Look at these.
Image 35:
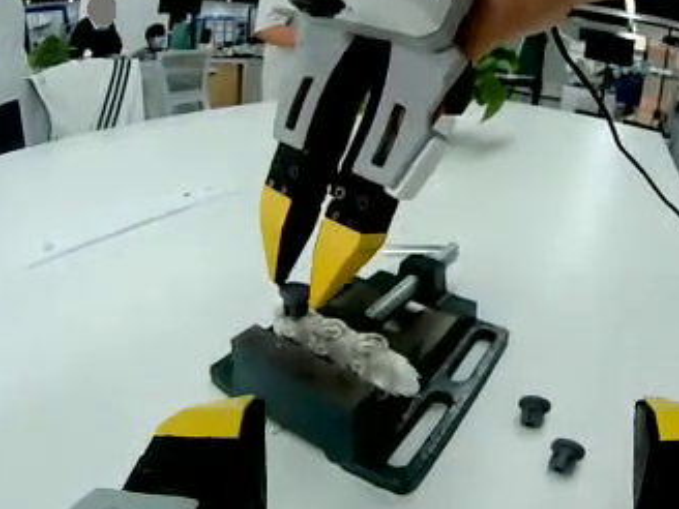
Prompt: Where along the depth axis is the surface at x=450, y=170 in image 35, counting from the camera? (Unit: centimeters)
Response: 70.4

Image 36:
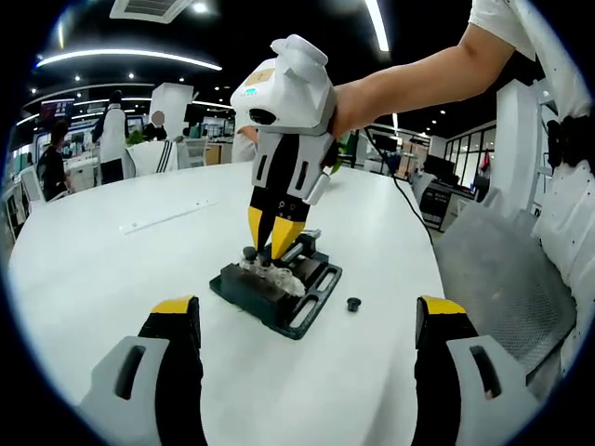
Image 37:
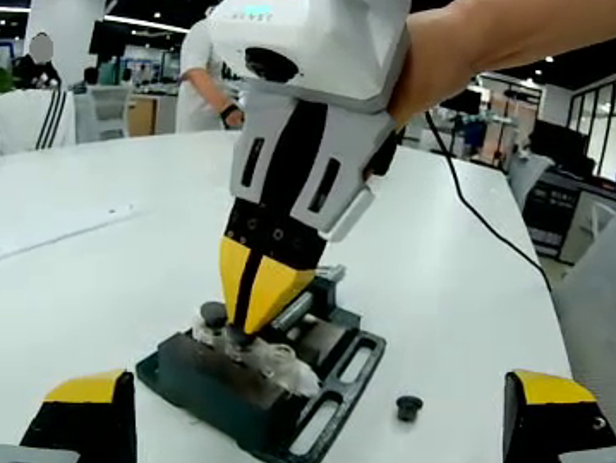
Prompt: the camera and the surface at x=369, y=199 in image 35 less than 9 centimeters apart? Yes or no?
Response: No.

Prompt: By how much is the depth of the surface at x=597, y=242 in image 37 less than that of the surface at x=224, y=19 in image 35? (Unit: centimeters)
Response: 517.1

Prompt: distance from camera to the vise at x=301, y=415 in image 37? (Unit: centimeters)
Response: 21.0

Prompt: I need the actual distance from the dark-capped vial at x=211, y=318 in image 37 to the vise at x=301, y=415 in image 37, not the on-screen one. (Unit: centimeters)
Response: 8.4

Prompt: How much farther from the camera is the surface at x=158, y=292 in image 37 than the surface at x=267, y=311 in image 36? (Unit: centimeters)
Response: 14.5

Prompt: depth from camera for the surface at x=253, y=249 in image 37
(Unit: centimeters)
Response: 19.7

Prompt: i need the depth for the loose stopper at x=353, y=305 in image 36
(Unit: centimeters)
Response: 23.3

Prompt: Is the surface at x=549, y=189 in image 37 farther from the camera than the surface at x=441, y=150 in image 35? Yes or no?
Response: Yes.

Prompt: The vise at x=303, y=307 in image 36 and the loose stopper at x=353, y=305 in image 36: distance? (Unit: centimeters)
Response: 6.6

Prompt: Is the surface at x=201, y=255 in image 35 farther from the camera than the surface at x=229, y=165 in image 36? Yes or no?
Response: No.

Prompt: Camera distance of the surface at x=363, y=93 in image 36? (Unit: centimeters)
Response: 16.4

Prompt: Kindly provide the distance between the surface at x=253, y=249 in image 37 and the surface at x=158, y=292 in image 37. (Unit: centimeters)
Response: 19.0

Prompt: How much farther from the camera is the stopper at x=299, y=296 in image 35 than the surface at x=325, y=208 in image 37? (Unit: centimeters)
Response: 5.5

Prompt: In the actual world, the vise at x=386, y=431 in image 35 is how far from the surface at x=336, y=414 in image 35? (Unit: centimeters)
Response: 3.1

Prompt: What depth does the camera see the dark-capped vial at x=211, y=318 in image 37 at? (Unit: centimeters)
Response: 21.2

